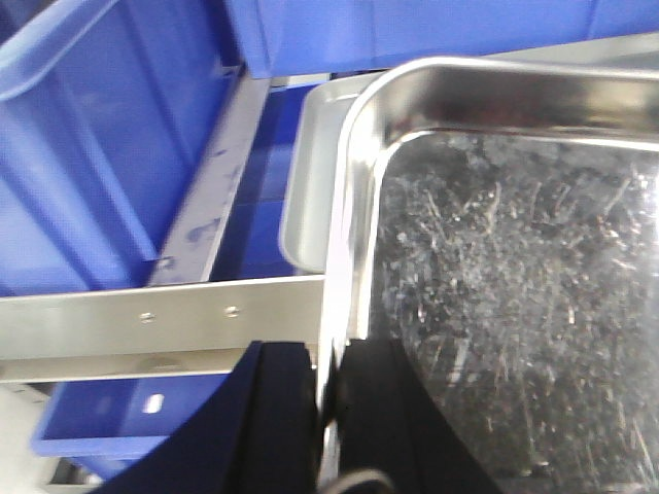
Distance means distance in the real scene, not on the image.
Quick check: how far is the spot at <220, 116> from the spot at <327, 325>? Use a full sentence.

In the real scene, the spot at <220, 116> and the spot at <327, 325> are separated by 15.3 inches, point to point.

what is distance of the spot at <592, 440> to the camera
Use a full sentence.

Measured from the camera, the spot at <592, 440> is 6.1 inches away.

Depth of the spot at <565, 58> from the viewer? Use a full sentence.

From the viewpoint of this photo, the spot at <565, 58> is 17.7 inches away.

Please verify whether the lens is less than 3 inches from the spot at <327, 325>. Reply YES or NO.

NO.

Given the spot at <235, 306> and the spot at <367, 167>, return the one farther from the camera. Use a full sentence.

Depth comparison of the spot at <235, 306> and the spot at <367, 167>: the farther is the spot at <235, 306>.

